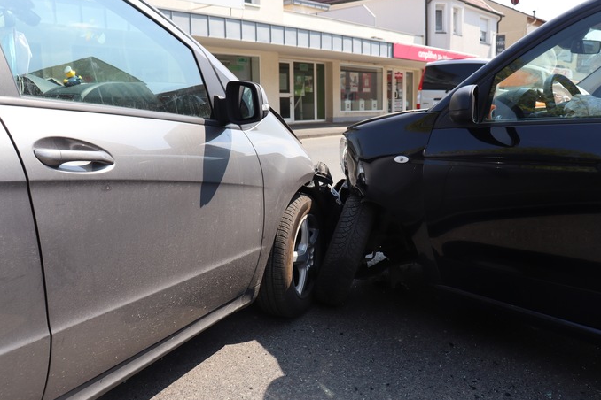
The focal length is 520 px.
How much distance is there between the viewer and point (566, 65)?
256 centimetres

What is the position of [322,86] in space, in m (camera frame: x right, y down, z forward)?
(0.99, -5.20, 23.92)

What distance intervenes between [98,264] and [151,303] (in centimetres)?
33

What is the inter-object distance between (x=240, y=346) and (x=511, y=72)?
2.01m

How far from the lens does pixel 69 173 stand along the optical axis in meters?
1.64

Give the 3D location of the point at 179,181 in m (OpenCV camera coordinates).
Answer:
(-0.49, -0.07, 2.11)

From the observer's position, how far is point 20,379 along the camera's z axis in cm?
152

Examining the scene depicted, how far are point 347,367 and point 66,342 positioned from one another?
1.46 m

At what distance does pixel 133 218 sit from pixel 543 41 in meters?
2.01

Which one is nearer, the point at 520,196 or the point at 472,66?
the point at 520,196

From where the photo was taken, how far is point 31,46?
1818 millimetres

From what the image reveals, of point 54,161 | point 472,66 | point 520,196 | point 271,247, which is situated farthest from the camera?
point 472,66

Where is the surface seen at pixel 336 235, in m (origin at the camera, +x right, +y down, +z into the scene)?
(0.21, 0.21, 3.14)

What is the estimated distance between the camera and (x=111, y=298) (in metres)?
1.81

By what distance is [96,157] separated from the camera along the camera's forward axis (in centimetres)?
174

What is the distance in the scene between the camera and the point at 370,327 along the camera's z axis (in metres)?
3.11

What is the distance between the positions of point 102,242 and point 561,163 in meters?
1.87

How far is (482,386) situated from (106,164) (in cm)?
196

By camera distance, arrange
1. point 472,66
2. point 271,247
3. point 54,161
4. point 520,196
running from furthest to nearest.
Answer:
point 472,66 → point 271,247 → point 520,196 → point 54,161

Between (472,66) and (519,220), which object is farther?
(472,66)

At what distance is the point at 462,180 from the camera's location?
2.56 metres

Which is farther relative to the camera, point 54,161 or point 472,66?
point 472,66

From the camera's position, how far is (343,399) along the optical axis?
94.0 inches
